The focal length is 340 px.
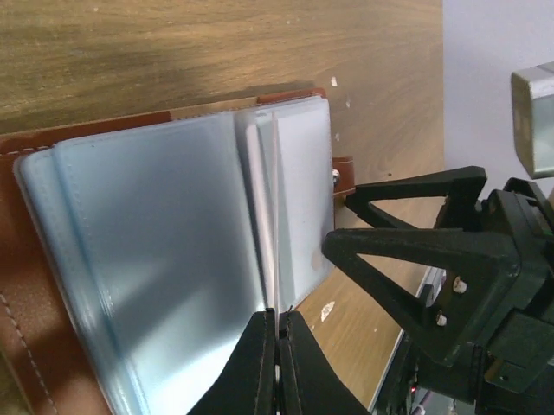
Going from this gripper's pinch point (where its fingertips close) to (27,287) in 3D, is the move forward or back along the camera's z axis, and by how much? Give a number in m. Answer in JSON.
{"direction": "back", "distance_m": 0.017}

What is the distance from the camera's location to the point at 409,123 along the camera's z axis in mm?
341

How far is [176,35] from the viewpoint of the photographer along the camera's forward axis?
108 mm

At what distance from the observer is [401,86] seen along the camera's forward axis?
0.307 metres

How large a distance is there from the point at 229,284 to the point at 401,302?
0.295 feet

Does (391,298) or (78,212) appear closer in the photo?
(78,212)

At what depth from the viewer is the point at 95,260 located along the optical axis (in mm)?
83

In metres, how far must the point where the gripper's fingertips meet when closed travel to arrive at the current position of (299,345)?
0.026

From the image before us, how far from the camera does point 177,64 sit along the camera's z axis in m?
0.109

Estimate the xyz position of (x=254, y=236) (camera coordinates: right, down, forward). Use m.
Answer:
(-0.008, 0.010, 0.134)

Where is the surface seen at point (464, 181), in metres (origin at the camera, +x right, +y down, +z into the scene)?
(0.108, -0.017, 0.192)

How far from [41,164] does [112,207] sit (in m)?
0.018

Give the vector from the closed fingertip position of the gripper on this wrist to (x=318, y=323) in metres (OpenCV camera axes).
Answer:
(0.025, 0.034, 0.110)

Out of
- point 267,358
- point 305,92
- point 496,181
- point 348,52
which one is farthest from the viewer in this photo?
point 496,181

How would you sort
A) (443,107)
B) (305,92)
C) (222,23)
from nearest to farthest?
(222,23) < (305,92) < (443,107)

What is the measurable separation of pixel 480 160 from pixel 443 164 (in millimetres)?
69

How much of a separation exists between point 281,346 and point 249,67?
0.109 metres

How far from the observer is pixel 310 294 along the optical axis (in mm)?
193

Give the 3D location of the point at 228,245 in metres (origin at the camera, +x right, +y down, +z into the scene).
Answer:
(-0.017, 0.012, 0.121)

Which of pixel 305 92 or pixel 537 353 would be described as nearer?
pixel 537 353

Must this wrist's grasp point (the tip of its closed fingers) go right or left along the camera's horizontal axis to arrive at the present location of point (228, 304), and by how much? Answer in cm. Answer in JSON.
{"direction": "left", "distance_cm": 1.8}

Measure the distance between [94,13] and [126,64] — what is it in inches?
0.54

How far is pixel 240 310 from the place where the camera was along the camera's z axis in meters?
0.128

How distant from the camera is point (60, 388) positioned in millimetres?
85

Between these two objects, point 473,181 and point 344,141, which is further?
point 344,141

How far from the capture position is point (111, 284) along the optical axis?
0.087 m
